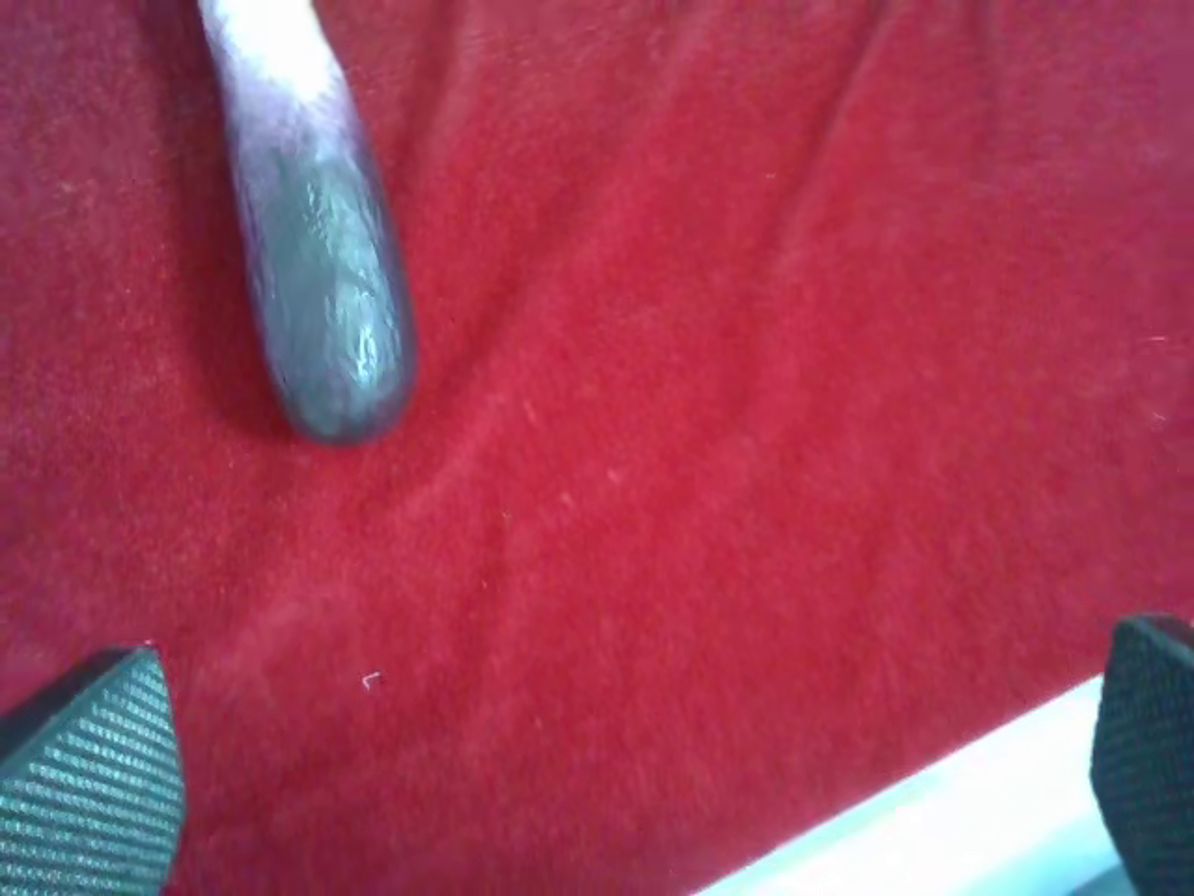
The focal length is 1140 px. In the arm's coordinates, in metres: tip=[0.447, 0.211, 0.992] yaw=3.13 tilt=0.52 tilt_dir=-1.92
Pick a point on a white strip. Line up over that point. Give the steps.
White strip: pixel (933, 822)
Where the gripper would land: (472, 599)
Gap right in the picture ≈ 0.153 m
Gap up in the picture ≈ -0.081 m
Picture right, in the arm's axes = (cos(yaw), sin(yaw)) = (cos(3.13), sin(3.13)) = (-1.000, 0.012)
Picture up, in the arm's axes = (-sin(yaw), cos(yaw)) = (-0.012, -1.000)
Move = gap right × picture right + gap up × picture up = 0.153 × (-1.000, 0.012) + (-0.081) × (-0.012, -1.000) = (-0.152, 0.083) m
New position = tip + move = (0.447, 0.211) + (-0.152, 0.083) = (0.295, 0.294) m
Distance to move = √((-0.152)² + 0.083²) = 0.173 m
Lined up to begin with (within 0.02 m)? 0.173 ≥ 0.02, so no
